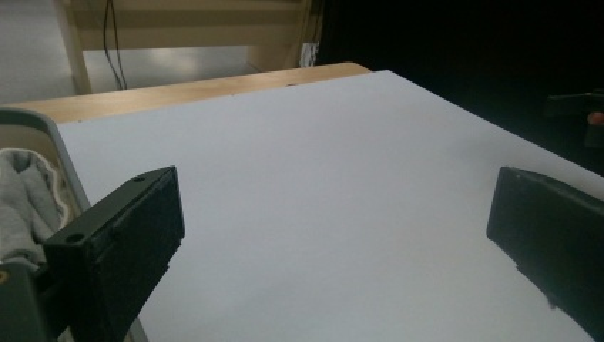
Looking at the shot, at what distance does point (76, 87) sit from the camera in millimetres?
1648

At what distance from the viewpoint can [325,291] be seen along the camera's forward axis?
24.3cm

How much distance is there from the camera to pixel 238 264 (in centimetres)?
24.9

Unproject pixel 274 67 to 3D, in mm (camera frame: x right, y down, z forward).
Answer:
(-196, -725, 2165)

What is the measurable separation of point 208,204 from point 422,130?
1.183 feet

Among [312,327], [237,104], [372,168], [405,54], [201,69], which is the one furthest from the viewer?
[201,69]

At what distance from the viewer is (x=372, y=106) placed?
535 millimetres

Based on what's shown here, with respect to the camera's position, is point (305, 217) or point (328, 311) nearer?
point (328, 311)

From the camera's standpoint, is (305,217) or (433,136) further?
(433,136)

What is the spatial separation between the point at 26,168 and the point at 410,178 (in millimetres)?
367

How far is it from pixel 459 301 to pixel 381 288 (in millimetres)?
68

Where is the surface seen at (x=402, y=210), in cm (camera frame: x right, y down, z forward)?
(11.0, 4.3, 33.8)

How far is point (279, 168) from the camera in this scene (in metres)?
0.355

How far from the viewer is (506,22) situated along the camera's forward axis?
0.859 m

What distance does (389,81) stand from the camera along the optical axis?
0.636m

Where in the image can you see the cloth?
(23, 200)

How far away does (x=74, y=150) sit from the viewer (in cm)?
31.5

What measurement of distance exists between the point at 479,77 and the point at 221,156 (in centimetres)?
91.3
